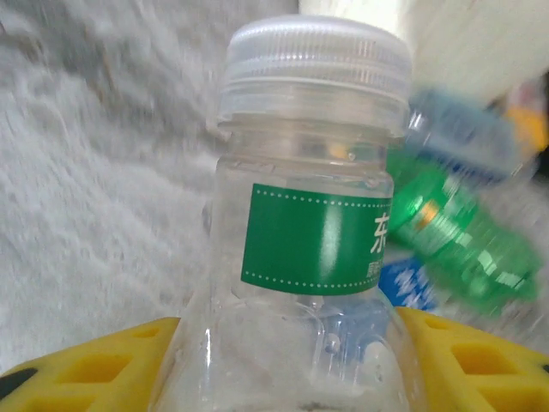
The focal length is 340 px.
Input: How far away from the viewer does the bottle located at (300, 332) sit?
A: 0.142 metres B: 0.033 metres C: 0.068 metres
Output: C
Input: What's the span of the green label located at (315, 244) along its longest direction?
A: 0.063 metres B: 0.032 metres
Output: B
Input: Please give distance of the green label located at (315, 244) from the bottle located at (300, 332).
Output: 0.018 metres
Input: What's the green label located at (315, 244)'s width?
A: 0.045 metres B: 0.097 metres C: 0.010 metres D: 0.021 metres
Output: D
